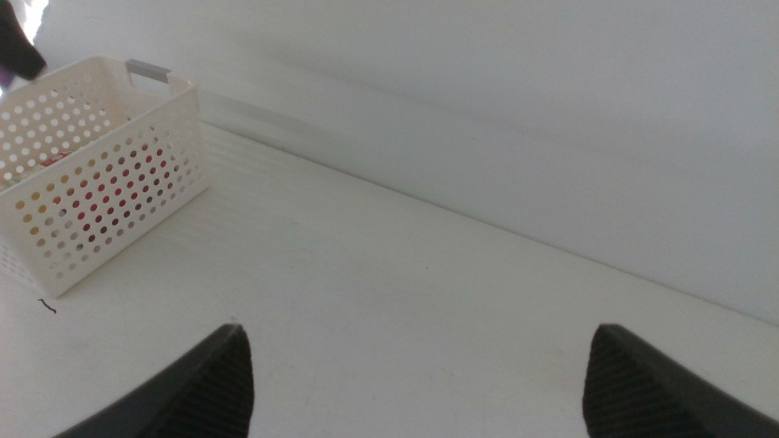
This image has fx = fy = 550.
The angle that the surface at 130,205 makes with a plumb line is 7 deg.
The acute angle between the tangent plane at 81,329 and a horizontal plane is 0 deg.
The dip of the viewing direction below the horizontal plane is 41 deg.
